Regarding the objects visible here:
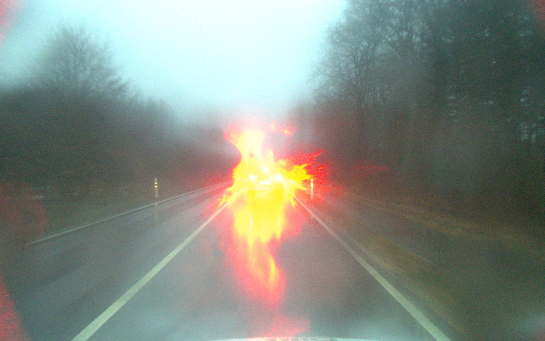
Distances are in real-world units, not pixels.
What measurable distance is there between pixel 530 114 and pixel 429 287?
568 inches

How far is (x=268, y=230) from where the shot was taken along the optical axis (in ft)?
69.2

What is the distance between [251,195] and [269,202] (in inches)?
35.5

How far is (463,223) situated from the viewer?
1468 cm

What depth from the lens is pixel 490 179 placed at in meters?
22.1

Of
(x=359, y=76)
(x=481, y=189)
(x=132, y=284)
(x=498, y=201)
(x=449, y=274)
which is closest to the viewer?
(x=132, y=284)

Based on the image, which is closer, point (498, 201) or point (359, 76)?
point (498, 201)

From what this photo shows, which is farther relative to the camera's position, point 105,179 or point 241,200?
point 105,179

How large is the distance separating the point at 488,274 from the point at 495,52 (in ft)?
41.1

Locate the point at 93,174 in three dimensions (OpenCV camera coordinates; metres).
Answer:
(-13.13, 0.45, 32.75)

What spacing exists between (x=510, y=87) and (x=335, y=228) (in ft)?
39.3

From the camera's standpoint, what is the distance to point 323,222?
13513 mm

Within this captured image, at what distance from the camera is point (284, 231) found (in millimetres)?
21301

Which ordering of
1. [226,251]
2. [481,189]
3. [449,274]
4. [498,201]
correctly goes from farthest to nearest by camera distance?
[481,189], [498,201], [226,251], [449,274]

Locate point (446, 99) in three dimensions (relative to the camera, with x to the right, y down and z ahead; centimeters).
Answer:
(928, -354, 2506)

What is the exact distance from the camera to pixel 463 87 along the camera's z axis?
22.0 meters

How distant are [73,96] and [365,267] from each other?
29547mm

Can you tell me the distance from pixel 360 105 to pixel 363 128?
2.14m

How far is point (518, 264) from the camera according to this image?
932cm

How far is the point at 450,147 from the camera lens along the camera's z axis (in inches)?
981

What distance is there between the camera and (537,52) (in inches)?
666

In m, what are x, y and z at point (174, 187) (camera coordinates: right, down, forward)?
(-5.48, 1.00, 24.46)

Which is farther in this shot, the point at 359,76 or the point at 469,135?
the point at 359,76
